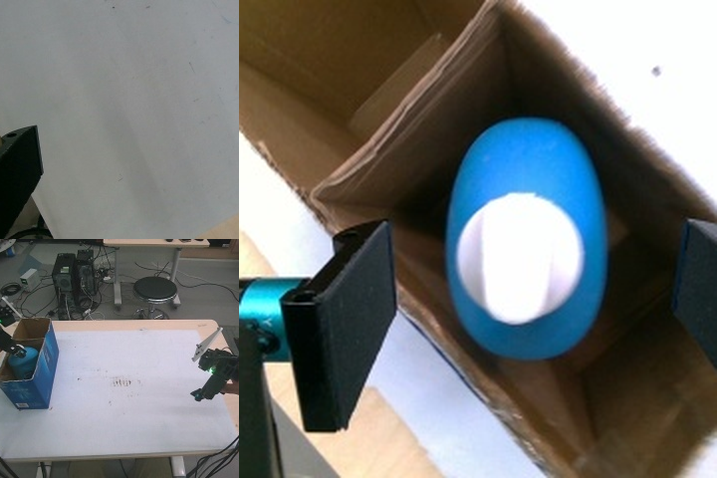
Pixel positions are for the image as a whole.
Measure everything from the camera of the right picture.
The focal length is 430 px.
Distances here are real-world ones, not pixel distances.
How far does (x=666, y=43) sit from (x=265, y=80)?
0.250 meters

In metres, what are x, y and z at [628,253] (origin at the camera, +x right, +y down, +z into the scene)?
(0.101, 0.010, 0.286)

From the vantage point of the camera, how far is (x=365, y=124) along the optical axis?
1.038 feet

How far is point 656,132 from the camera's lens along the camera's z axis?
0.288 m

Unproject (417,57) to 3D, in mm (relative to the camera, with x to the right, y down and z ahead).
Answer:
(-43, -130, 311)

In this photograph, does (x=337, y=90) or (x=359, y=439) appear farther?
(x=359, y=439)

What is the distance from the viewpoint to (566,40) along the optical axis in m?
0.298

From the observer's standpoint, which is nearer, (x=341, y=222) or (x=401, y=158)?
(x=341, y=222)

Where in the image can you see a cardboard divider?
[405, 150]

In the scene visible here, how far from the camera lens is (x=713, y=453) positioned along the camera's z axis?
0.283 metres

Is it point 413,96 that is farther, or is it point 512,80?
point 512,80

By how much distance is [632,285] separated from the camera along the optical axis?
0.287 m

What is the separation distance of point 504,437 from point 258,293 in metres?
0.277

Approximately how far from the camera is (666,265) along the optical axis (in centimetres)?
27.6

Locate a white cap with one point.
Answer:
(520, 257)

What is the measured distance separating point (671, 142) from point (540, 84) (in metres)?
0.153

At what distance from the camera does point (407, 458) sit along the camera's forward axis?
338 mm

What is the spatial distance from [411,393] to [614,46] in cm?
29.0

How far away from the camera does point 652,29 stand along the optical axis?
0.288 meters
